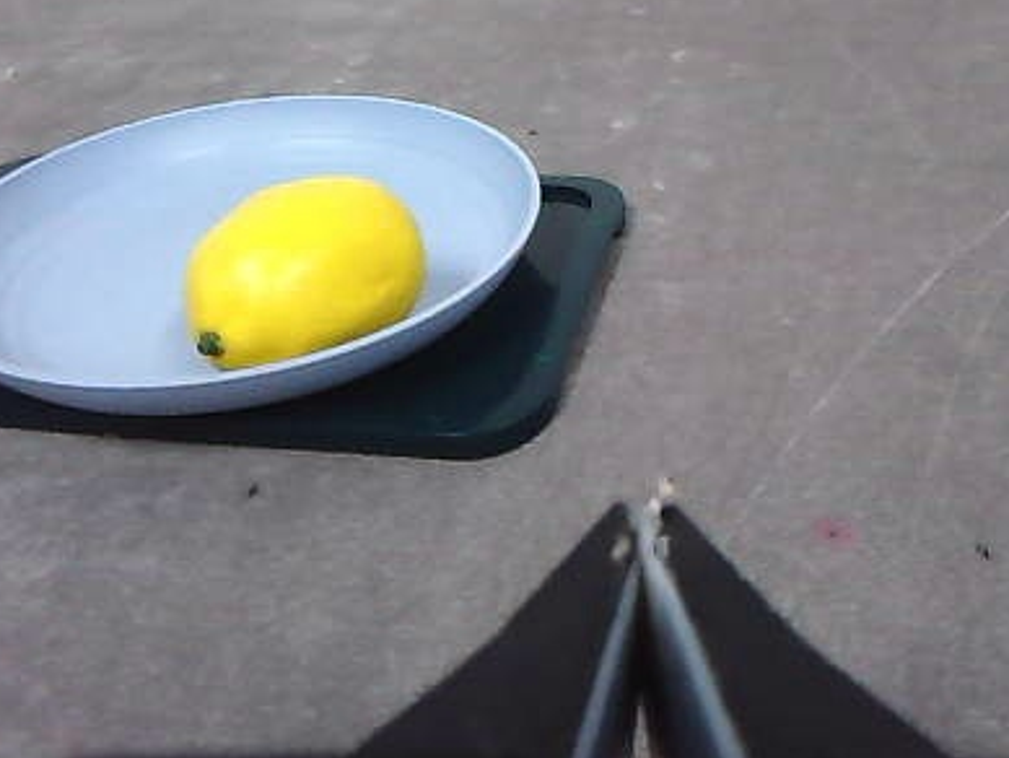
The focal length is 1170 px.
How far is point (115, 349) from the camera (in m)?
0.371
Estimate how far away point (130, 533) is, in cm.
31.1
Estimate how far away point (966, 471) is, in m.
0.314
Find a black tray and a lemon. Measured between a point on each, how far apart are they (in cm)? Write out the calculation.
Black tray: at (481, 390), depth ≈ 34.8 cm
Lemon: at (315, 260), depth ≈ 32.6 cm
Difference in the image plane ≈ 5.7 cm
Depth difference = 34.8 - 32.6 = 2.2 cm
Total distance = √(difference in the image plane² + depth difference²) = √(5.7² + 2.2²) = 6.1 cm
